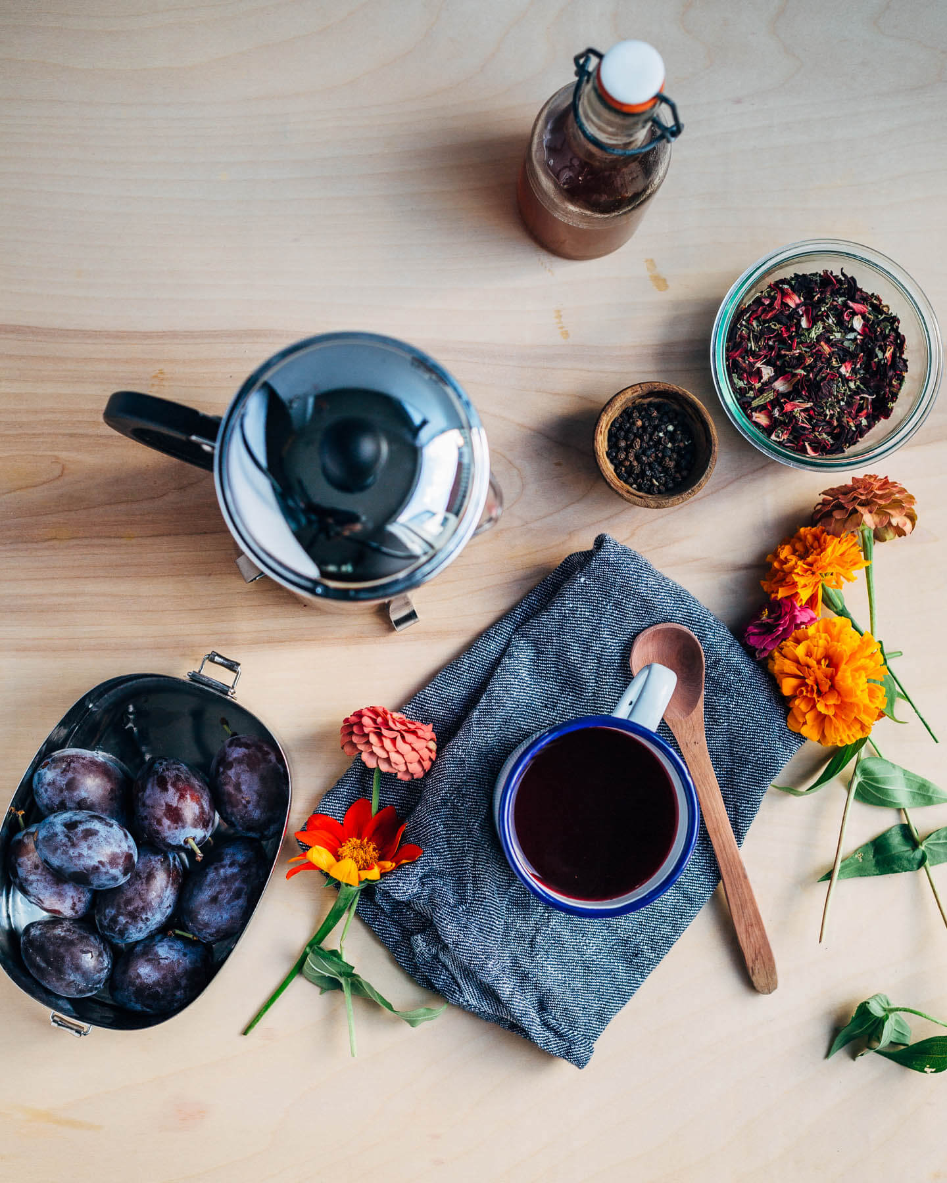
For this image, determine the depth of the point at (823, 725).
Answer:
48.2 cm
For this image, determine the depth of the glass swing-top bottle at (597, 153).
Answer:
43.4 cm
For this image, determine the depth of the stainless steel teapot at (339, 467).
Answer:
37.8 cm
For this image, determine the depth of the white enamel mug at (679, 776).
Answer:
44.2 cm
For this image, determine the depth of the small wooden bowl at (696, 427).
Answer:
49.0 cm
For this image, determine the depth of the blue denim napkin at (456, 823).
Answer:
48.3 cm
